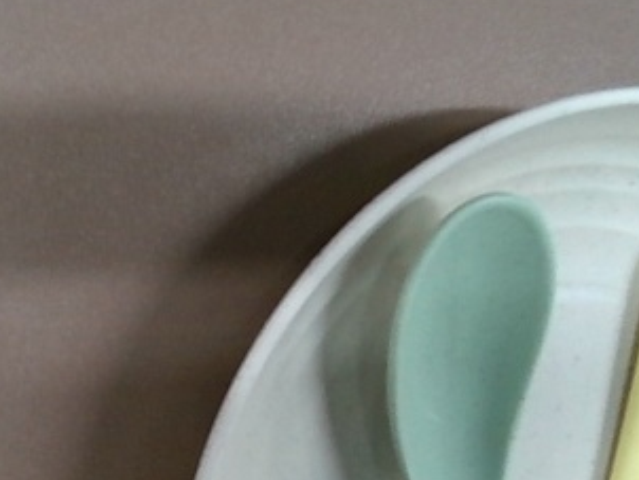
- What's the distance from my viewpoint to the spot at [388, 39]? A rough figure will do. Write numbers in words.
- One hundred seventy-five millimetres
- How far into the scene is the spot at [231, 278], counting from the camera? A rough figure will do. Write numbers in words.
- One hundred sixty-four millimetres
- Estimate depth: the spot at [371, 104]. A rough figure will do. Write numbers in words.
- One hundred seventy-five millimetres
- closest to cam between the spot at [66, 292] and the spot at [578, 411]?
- The spot at [66, 292]
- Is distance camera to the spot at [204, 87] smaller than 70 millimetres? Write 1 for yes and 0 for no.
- 0
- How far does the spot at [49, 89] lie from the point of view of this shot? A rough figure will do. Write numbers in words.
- One hundred forty-nine millimetres
